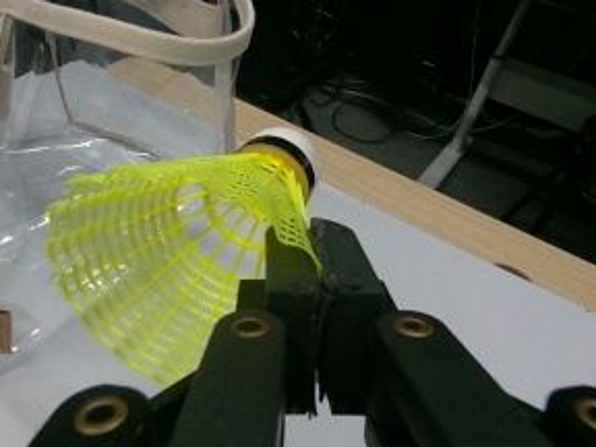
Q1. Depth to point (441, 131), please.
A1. 180.9 centimetres.

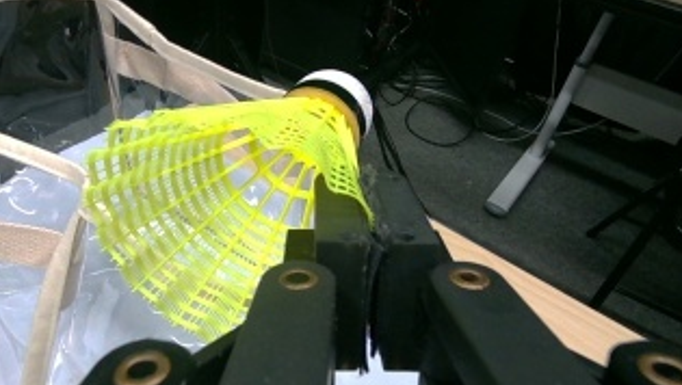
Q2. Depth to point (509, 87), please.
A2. 198.0 centimetres.

